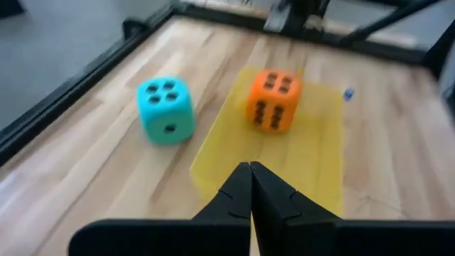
- Would you mind estimating how wide the orange die at (274,97) is?
- Roughly 7.8 centimeters
- Give me the width of the teal die at (166,114), please.
- Roughly 7.7 centimeters
- Please give distance of the shallow yellow tray at (301,153) from the orange die at (274,97).
- Roughly 11.1 centimeters
